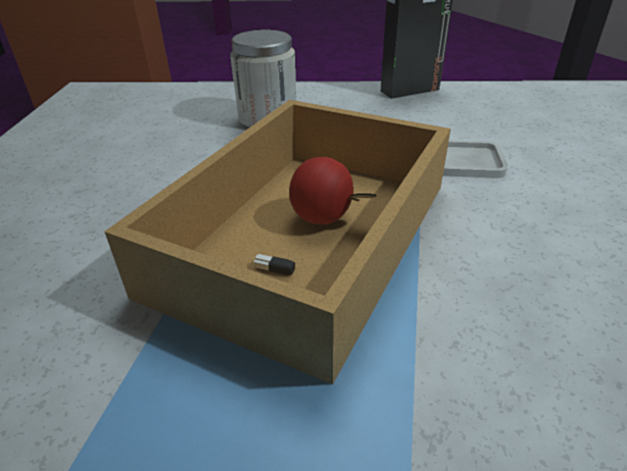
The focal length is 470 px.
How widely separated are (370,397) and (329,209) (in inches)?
7.42

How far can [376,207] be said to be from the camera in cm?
52.0

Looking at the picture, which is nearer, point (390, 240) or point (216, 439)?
point (216, 439)

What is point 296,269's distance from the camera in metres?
0.441

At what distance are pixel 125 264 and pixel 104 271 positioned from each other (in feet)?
0.257

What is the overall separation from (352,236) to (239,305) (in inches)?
6.77

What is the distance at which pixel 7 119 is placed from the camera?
2.378 m

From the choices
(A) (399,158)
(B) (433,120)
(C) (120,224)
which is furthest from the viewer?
(B) (433,120)

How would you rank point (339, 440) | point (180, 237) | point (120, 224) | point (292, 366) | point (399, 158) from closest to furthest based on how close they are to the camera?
point (339, 440) → point (292, 366) → point (120, 224) → point (180, 237) → point (399, 158)

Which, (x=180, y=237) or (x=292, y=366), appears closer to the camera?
(x=292, y=366)

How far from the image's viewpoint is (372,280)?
14.57 inches

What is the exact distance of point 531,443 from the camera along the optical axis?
307 millimetres

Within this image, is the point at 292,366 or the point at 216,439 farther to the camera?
the point at 292,366

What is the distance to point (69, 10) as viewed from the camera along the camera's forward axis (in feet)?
6.166

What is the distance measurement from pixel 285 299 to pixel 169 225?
0.540 feet

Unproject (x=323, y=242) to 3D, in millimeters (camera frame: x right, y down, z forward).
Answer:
(10, 7, 472)

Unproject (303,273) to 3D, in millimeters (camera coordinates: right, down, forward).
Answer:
(-10, 35, 437)

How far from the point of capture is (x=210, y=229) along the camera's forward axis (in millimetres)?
483

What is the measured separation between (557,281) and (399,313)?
153mm

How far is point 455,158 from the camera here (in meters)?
0.605

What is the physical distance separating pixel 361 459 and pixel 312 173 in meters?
0.257

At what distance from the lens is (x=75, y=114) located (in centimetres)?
74.8

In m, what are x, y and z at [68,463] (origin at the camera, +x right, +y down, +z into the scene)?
(-0.157, 0.146, 0.302)
